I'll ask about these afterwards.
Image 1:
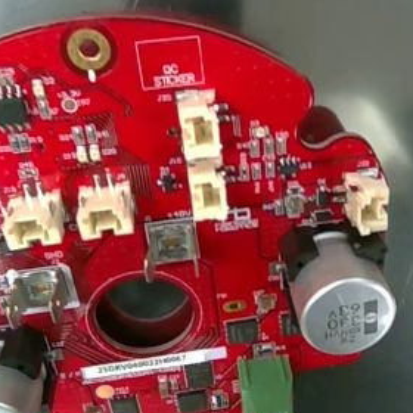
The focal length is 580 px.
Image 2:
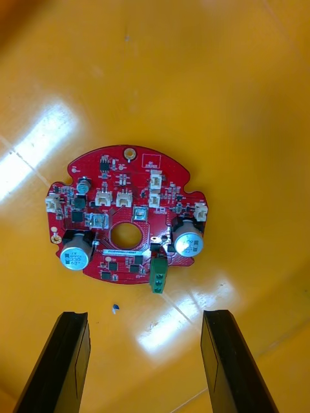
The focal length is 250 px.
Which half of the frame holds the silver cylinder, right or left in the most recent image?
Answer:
left
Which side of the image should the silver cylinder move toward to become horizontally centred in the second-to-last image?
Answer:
left
